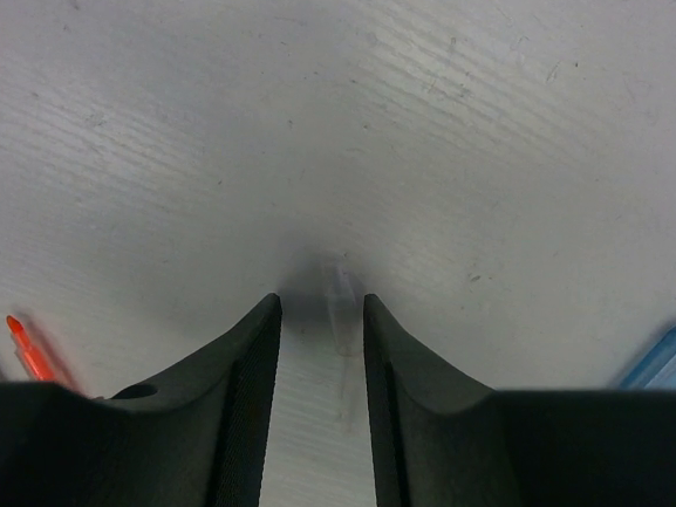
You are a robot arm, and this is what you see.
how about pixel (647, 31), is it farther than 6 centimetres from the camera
yes
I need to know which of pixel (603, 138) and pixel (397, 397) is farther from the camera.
pixel (603, 138)
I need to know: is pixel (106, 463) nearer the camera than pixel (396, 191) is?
yes
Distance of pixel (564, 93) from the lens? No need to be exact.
13 centimetres
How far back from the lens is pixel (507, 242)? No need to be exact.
15 centimetres
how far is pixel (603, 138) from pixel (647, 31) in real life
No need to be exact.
3 centimetres
